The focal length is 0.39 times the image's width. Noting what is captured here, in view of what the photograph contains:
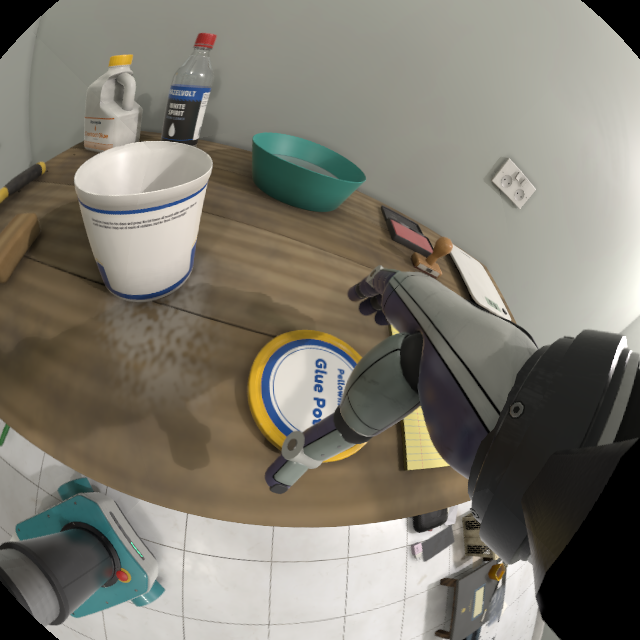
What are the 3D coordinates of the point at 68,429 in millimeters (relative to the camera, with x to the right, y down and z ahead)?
(-175, 76, 96)

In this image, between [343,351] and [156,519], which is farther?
[156,519]

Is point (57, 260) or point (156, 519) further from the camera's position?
point (156, 519)

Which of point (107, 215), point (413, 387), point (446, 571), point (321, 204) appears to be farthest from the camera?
point (446, 571)

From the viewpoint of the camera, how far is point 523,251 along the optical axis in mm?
619

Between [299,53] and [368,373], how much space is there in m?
0.589

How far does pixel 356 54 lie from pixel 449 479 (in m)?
0.699

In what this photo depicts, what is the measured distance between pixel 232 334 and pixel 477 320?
18.3 centimetres

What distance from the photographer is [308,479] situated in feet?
0.509

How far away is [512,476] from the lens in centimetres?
3.0

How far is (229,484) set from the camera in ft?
0.435

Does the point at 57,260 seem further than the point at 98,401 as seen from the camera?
Yes

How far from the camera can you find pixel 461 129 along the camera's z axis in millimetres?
385

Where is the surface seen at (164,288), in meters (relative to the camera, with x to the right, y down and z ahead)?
(-0.132, -0.027, 0.182)

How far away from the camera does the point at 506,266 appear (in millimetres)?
679

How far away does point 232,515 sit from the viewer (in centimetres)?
12.0

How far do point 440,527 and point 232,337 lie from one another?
1.360 metres

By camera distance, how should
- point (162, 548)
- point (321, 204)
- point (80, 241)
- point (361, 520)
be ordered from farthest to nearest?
point (162, 548) > point (321, 204) > point (80, 241) > point (361, 520)

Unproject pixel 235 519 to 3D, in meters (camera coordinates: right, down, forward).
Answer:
(-0.055, 0.130, 0.119)

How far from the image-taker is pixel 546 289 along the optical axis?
2.400 feet

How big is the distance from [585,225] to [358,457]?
3.480ft

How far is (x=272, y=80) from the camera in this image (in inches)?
13.29

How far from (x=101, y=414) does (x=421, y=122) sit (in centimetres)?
68.4
